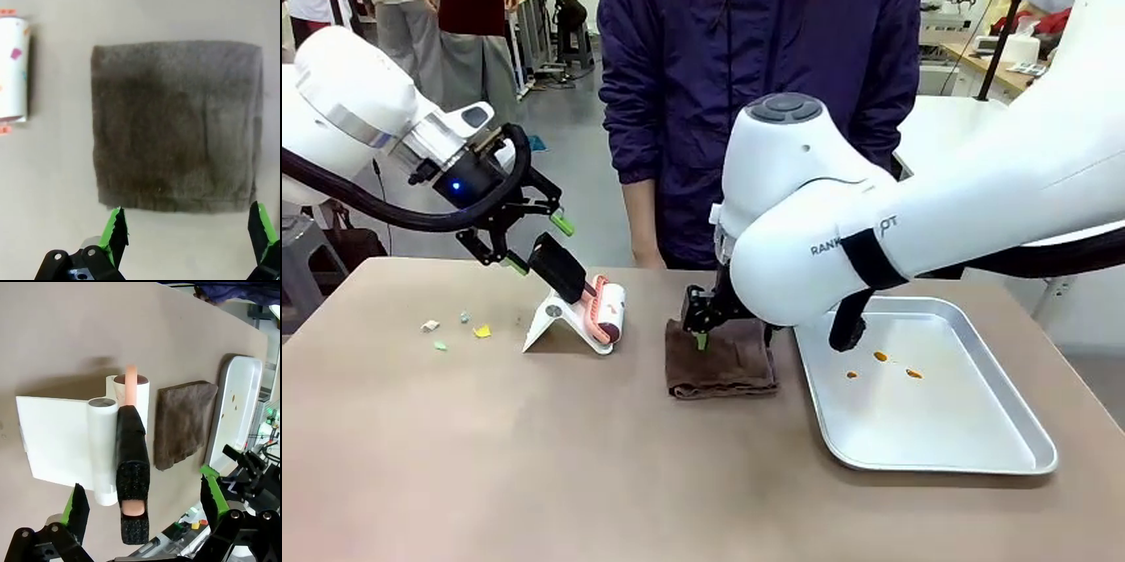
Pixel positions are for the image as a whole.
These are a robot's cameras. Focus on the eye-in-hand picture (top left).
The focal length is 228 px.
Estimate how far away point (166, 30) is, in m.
0.199
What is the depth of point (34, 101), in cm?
23.6
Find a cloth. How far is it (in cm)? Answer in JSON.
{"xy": [177, 123], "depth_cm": 19.9}
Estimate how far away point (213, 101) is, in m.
0.189
